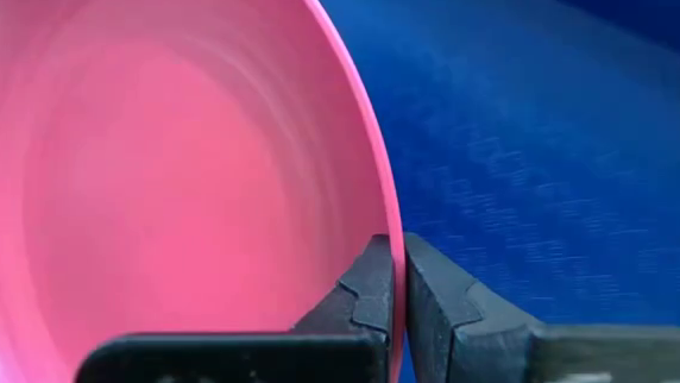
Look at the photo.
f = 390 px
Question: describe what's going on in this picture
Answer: a gripper with dark, angular fingers is closed on the rim of a shiny pink dish, with one finger on each side of the edge. the dish takes up the left side of the view, and a blue surface fills the right.

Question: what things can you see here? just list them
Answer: pink dish, dark gripper fingers, blue surface

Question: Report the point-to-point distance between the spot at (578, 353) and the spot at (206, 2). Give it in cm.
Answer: 13.3

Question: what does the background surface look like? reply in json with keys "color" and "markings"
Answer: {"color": "blue", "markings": "faint light streaks"}

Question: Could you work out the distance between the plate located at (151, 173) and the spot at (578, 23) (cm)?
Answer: 18.4

